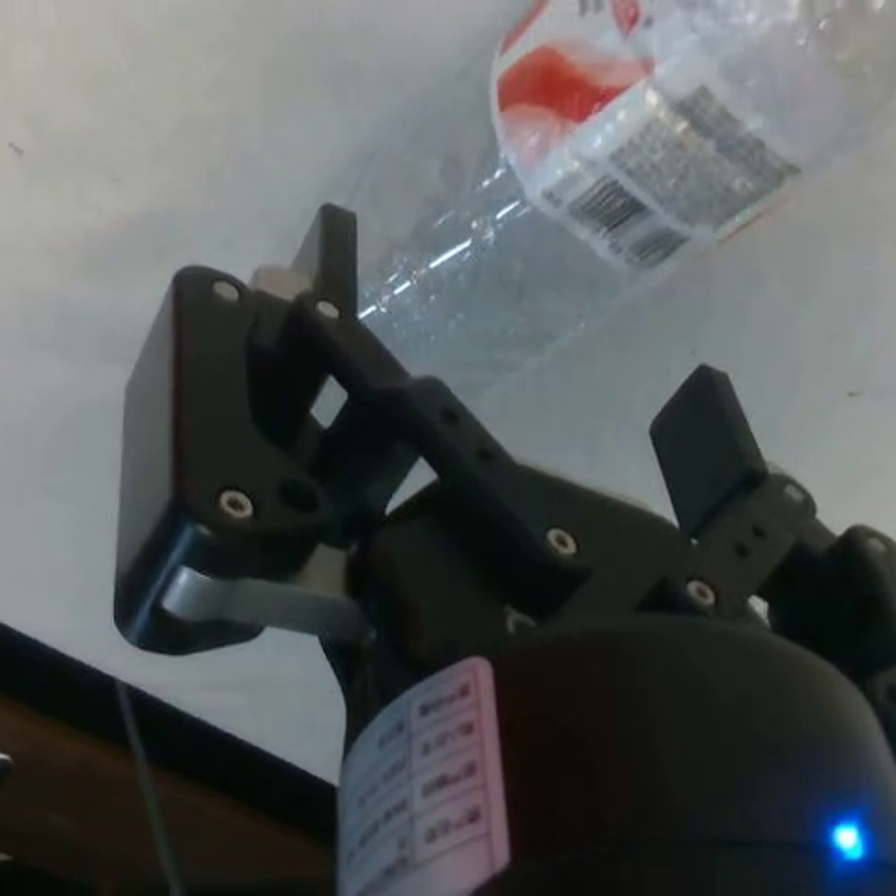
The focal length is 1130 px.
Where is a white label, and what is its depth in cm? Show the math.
Position in the image: (631, 144)
Opposite edges: (532, 199), (711, 60)
Apparent span = sqrt((711 - 532)**2 + (199 - 60)**2) = 227 px
Physical span ~ 4.6 cm
Distance = focal length * physical span / apparent span = 1130 * 4.6 / 227 = 22.9 cm
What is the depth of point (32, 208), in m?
0.351
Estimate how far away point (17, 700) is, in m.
0.863
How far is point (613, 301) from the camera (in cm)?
27.3
